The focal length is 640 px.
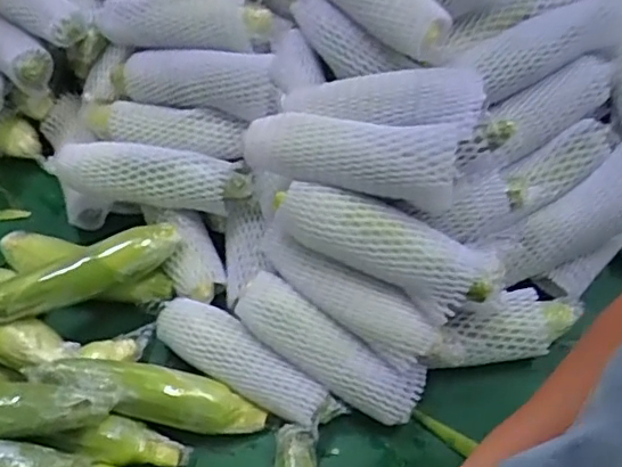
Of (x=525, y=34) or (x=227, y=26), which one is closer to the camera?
(x=525, y=34)

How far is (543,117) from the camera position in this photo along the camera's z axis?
0.695 meters

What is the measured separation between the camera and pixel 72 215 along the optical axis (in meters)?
0.853

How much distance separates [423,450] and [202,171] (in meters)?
0.409

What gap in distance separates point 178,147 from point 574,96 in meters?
0.460

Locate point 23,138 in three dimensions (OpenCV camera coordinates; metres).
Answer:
(-0.417, -0.138, 0.924)

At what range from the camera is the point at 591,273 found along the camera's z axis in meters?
0.749

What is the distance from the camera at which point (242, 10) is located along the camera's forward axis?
775 millimetres

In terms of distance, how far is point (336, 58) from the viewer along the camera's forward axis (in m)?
0.758

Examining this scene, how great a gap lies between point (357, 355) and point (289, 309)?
0.287 ft

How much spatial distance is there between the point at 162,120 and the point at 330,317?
33.1cm

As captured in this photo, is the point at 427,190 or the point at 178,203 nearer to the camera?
the point at 427,190

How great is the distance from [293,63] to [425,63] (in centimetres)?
16.1

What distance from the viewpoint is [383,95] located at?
2.174 feet

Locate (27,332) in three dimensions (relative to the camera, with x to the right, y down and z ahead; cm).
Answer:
(-31.2, 10.9, 70.3)

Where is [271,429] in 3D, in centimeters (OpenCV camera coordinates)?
(-4.5, 22.3, 72.2)

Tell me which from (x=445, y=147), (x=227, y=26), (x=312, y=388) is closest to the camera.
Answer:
(x=445, y=147)

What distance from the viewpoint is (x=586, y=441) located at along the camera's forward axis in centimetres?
27.8

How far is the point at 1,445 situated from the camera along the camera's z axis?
1.932 ft

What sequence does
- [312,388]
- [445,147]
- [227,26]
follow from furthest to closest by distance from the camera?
[227,26] > [312,388] > [445,147]

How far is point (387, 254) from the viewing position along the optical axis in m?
0.629

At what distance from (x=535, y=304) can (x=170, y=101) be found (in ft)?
1.641

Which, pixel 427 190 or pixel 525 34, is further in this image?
pixel 525 34
